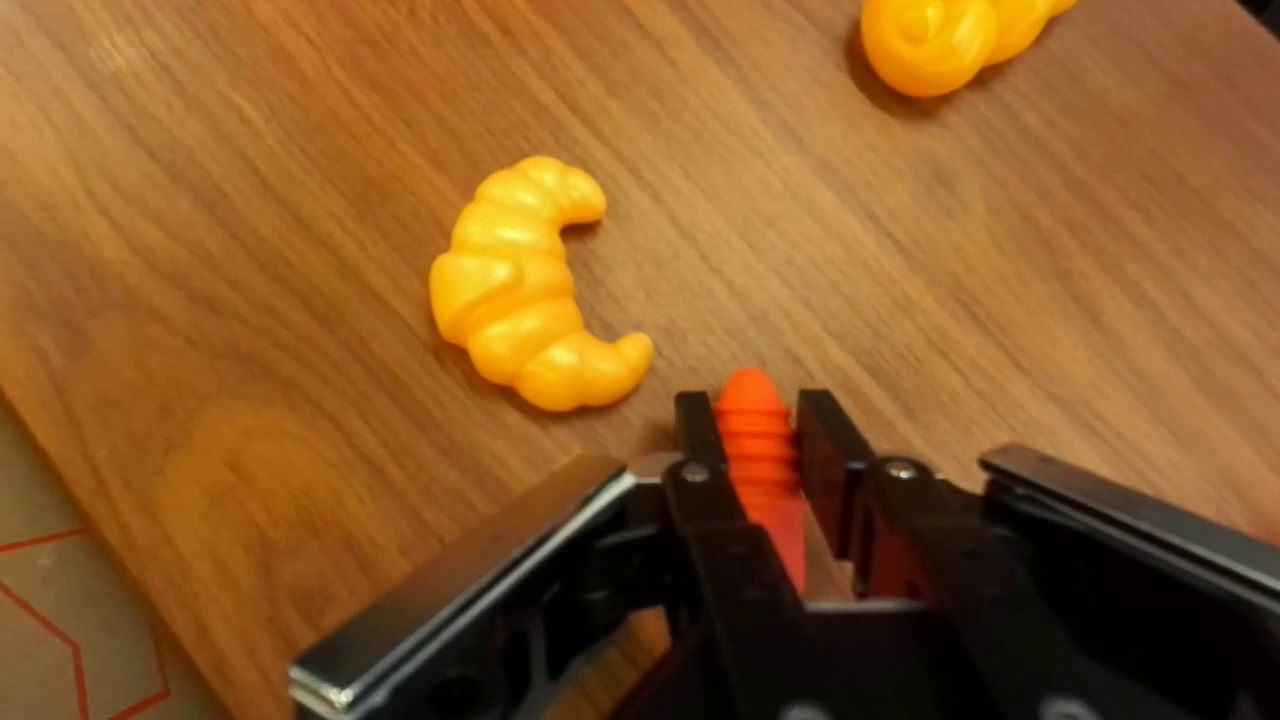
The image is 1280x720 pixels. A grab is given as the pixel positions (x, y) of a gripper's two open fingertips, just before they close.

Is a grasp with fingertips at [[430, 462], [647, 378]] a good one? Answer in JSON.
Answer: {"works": false, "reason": "slips"}

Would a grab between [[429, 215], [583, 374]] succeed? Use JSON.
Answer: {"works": false, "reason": "finger_hits_object"}

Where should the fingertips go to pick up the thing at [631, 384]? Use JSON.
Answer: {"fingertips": [[395, 331], [612, 271]]}

